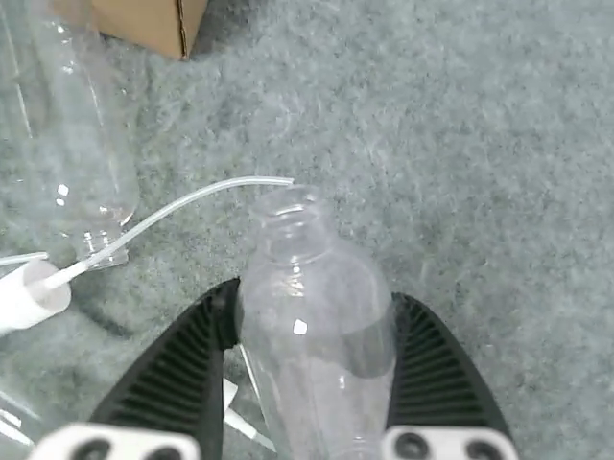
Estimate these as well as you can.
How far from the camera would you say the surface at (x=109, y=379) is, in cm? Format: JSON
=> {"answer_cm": 18.6}
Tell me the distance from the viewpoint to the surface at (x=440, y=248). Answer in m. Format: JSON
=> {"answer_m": 0.233}
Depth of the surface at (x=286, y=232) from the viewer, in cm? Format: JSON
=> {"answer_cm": 13.2}
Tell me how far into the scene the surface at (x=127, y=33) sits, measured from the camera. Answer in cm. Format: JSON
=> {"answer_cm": 20.2}
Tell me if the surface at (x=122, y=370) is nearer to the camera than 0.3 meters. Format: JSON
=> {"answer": true}
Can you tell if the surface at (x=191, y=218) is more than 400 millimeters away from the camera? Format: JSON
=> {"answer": false}
